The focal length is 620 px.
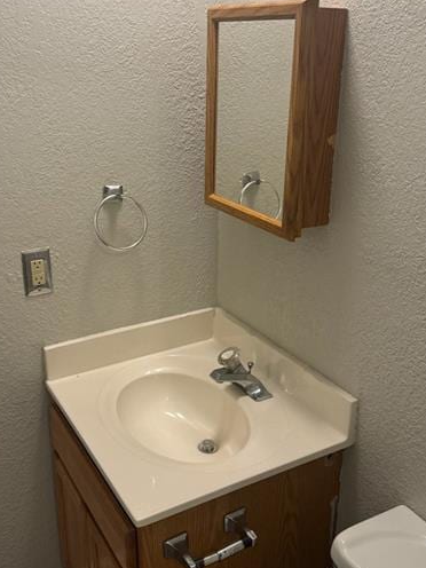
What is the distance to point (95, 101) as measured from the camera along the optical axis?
4.88ft

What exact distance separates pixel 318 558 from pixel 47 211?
3.51 ft

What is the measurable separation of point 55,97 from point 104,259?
430mm

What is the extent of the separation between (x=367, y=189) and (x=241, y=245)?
50 centimetres

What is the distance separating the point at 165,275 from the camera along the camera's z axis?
1.74 metres

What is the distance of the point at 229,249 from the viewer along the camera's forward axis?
1.73m

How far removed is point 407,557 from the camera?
1160 millimetres

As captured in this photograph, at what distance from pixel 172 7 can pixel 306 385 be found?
982mm

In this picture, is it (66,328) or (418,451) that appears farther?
(66,328)

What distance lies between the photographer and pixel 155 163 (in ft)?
5.29

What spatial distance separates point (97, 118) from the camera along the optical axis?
4.93 ft

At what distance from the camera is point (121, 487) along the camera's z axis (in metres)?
1.23

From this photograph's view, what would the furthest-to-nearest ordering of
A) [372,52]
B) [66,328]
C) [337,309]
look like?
[66,328] → [337,309] → [372,52]

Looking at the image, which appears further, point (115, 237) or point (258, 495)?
point (115, 237)

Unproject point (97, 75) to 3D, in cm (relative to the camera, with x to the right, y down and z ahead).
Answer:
(-28, -50, 147)

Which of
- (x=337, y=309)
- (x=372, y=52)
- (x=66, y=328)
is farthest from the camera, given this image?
(x=66, y=328)

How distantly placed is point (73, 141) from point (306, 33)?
2.04ft

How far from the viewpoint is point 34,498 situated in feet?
5.79

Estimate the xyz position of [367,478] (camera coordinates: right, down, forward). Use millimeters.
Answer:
(343, 431, 1393)

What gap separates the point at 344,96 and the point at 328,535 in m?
1.02

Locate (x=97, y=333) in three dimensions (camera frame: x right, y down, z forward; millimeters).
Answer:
(-315, 136, 1690)

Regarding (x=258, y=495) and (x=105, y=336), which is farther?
(x=105, y=336)

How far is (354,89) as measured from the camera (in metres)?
1.22
